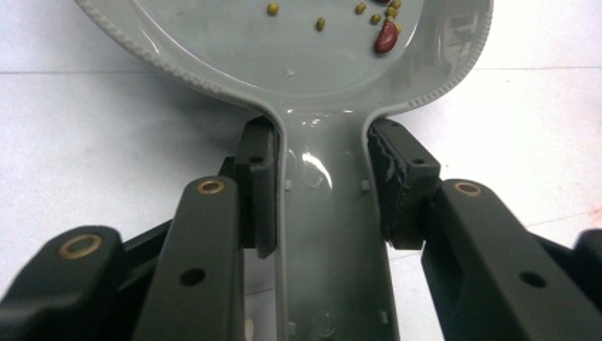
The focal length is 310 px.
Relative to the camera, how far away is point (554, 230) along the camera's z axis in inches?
6.20

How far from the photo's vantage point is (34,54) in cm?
11.5

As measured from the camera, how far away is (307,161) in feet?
0.298

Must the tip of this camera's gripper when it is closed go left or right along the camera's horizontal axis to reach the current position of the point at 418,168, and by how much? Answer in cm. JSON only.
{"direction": "right", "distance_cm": 2.2}

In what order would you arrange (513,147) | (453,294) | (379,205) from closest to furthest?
(453,294) < (379,205) < (513,147)

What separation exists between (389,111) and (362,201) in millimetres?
32

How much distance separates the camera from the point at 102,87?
11.8 cm

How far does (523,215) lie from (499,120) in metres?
0.054

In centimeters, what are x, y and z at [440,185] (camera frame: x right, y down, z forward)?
(3.3, 0.3, 7.2)

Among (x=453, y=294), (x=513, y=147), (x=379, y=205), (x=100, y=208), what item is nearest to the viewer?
(x=453, y=294)

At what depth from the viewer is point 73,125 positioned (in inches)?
4.39

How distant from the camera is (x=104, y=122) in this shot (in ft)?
0.376

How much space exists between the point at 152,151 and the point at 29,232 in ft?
0.148

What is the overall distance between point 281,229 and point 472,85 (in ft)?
0.501

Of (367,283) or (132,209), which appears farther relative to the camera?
(132,209)

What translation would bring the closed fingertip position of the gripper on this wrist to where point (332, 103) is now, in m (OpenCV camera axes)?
(0.007, -0.020, 0.004)

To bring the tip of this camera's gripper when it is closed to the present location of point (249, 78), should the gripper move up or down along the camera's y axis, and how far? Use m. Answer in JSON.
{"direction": "up", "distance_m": 0.030}

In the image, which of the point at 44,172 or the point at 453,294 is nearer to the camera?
the point at 453,294

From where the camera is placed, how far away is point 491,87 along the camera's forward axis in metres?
0.178

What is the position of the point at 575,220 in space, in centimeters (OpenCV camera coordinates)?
(14.7, 2.7, 16.4)

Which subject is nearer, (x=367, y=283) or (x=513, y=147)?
(x=367, y=283)

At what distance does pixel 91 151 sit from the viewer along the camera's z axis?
0.111 m

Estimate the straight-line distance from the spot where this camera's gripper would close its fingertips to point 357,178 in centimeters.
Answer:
2.3

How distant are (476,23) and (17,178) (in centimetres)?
16.9

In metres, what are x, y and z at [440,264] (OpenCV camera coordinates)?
(0.031, 0.021, 0.068)

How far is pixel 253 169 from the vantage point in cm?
7.1

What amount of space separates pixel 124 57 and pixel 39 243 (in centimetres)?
7.5
